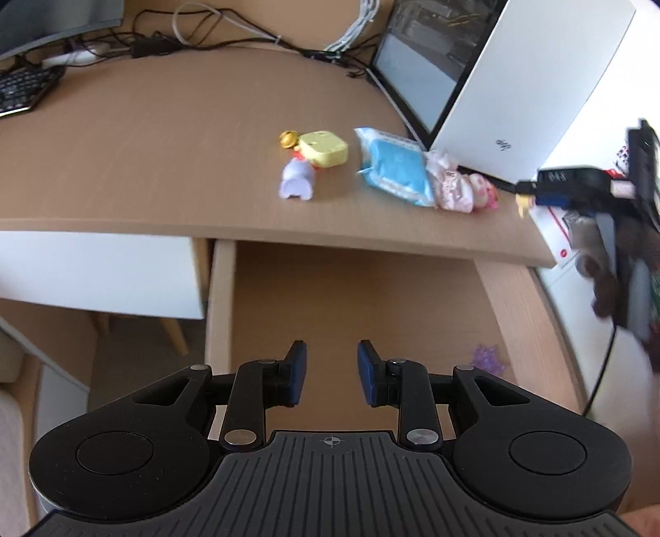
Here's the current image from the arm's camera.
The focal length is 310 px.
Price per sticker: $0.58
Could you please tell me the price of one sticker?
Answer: $0.58
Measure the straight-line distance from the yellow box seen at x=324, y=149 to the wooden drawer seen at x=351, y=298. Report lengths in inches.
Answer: 6.8
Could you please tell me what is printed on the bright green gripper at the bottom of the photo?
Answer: The gripper is black, not green.
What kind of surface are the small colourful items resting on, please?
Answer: A light brown wooden desktop.
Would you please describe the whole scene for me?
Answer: A black two-fingered gripper faces a wooden desk with an open drawer that holds a small purple spiky item. Several small colourful items and a blue and white packet lie on the desktop, near a computer case, a keyboard and a tangle of cables. Another dark device is held by a gloved hand on the right.
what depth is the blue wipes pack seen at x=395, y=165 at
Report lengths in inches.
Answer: 10.6
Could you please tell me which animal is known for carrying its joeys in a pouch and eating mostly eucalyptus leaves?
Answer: The koala carries its joeys in a pouch and eats mostly eucalyptus leaves.
